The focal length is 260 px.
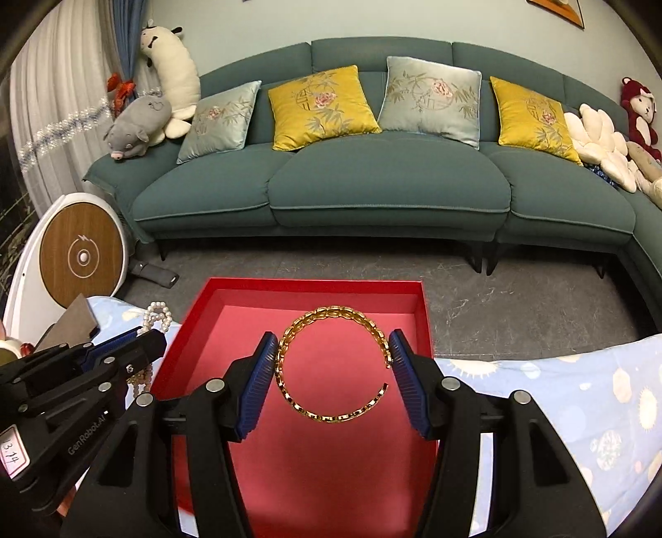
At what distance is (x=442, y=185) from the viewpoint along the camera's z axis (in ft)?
1.965

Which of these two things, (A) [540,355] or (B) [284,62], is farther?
(B) [284,62]

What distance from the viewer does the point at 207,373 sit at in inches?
9.24

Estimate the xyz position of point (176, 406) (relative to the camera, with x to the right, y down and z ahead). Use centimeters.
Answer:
(-5.2, 4.7, 6.5)

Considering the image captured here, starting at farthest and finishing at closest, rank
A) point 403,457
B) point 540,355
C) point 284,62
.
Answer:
point 284,62
point 540,355
point 403,457

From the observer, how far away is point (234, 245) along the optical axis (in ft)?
3.730

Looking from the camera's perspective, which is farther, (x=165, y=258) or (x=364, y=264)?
(x=165, y=258)

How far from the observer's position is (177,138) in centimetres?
102.6

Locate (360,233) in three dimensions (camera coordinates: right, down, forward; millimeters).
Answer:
(87, -104, 754)

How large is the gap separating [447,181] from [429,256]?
1.229ft

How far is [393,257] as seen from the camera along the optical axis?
940 mm

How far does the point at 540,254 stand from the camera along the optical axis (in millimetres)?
836

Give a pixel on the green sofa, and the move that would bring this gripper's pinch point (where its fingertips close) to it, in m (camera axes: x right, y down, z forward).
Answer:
(372,182), offset (0.107, -0.264, 0.511)

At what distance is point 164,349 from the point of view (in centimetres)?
13.3

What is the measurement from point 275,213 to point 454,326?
0.635 metres

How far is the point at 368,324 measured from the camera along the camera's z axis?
0.130 metres

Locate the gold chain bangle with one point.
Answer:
(331, 363)

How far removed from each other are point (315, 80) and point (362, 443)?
1183mm

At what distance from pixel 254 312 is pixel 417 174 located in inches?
21.82
